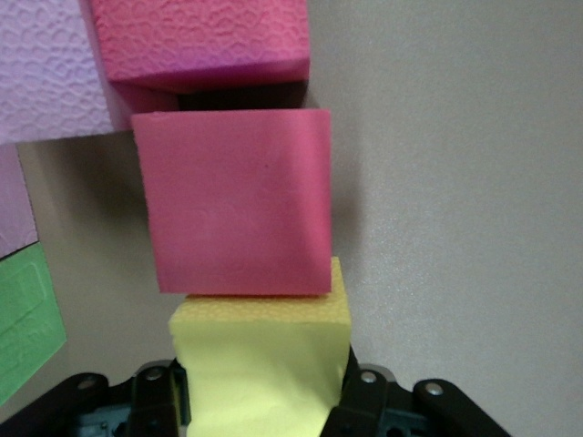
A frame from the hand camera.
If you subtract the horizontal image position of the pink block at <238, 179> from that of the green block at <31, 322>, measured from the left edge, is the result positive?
No
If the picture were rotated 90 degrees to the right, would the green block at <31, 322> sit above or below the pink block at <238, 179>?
Above
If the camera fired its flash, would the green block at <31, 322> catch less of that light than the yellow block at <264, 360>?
Yes
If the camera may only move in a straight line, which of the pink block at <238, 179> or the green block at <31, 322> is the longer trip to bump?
The green block
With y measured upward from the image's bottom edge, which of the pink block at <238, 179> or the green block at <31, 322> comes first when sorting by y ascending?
The green block
